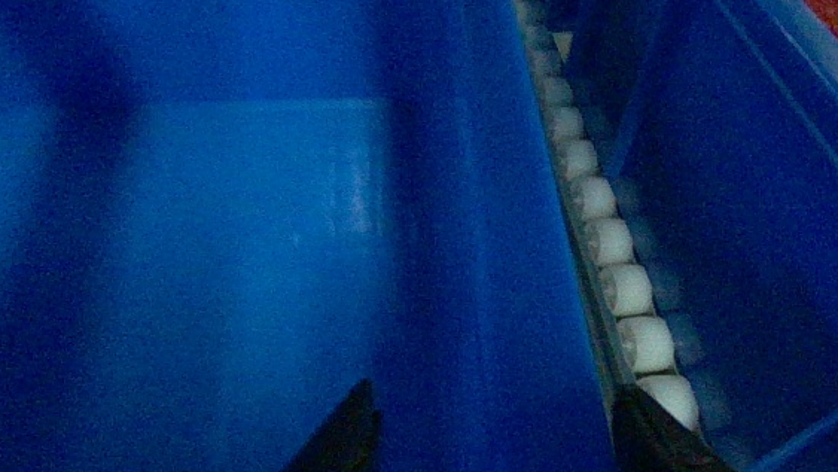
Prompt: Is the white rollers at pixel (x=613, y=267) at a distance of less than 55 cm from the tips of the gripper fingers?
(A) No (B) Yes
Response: (B)

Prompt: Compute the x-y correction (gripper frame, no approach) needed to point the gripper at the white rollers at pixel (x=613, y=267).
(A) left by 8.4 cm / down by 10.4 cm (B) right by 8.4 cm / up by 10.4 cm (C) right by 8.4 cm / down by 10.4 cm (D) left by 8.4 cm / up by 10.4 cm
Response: (C)

